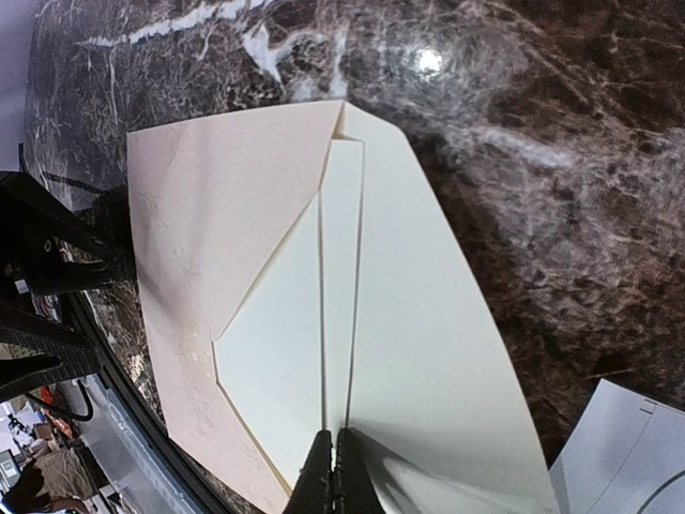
In camera coordinates, the spot at pixel (430, 331) has a depth of 7.1 centimeters.
The scene depth at the spot at pixel (333, 363) is 8.8 centimeters.
Of the pair the spot at pixel (82, 268) and the spot at pixel (231, 160), the one farther out is the spot at pixel (82, 268).
A straight line from the spot at pixel (390, 399) to the spot at pixel (231, 160) would be 7.4 centimeters long.
